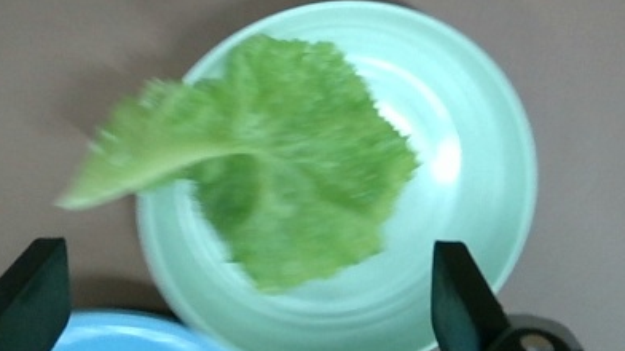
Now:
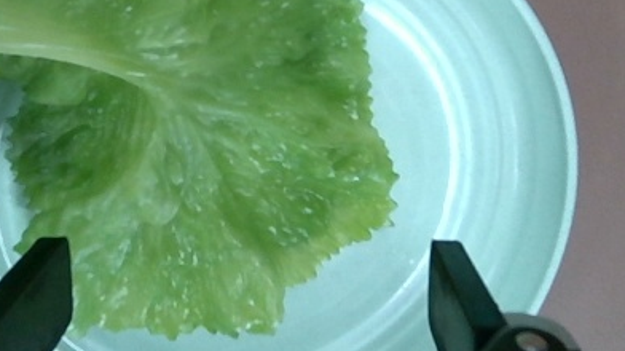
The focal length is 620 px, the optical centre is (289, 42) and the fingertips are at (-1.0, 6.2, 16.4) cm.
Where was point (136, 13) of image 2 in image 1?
[227, 118]
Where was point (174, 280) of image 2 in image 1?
[314, 244]
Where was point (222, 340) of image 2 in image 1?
[360, 266]
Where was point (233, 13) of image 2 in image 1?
[276, 93]
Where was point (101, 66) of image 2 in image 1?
[223, 152]
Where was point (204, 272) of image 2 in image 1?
[329, 233]
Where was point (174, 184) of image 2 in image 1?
[286, 193]
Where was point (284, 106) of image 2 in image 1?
[326, 127]
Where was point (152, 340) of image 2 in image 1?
[320, 284]
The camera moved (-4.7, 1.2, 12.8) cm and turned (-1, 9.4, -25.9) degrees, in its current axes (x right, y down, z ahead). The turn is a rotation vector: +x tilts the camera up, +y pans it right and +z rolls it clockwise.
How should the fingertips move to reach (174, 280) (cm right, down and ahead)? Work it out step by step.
Match in image 1: (314, 244)
Lens distortion: small
Without the rotation = (314, 244) rotated by (1, -9.4, 25.9) degrees = (125, 204)
Disparity in y = 204 - 280 = -76 px
Pixels from centre = 204 - 42 = 162 px
Depth = (focal length × move down - pixels from centre × move ahead) / disparity = (620 × 1.2 - 162 × 12.8) / (-76) = (744 - 2073.6) / (-76) = -1329.6 / (-76) = 17.5 cm
Right of the camera = (x - centre x) × depth / focal length = (174 - 289) × 17.5 / 620 = -3.2 cm
Down from the camera = (y - centre y) × depth / focal length = (280 - 42) × 17.5 / 620 = 6.7 cm
From the fingertips = (right, down, depth) - fingertips = (-3.2, 6.7, 17.5) - (-1.0, 6.2, 16.4) = (-2.2, 0.5, 1.1) cm
Is that point where the fingertips would close? maybe
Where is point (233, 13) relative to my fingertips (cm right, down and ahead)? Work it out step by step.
Match in image 1: (276, 93)
Lens distortion: small
Without the rotation = (276, 93) rotated by (1, -9.4, 25.9) degrees = (157, 49)
Disparity in x = 157 - 233 = -76 px
Pixels from centre = 157 - 289 = -132 px
Depth = (focal length × move right - pixels from centre × move ahead) / disparity = (620 × (-4.7) - (-132) × 12.8) / (-76) = (-2914 - (-1689.6)) / (-76) = -1224.4 / (-76) = 16.1 cm
Right of the camera = (x - centre x) × depth / focal length = (233 - 289) × 16.1 / 620 = -1.5 cm
Down from the camera = (y - centre y) × depth / focal length = (13 - 42) × 16.1 / 620 = -0.8 cm
From the fingertips = (right, down, depth) - fingertips = (-1.5, -0.8, 16.1) - (-1.0, 6.2, 16.4) = (-0.5, -7.0, -0.3) cm
Is that point where the fingertips would close? no
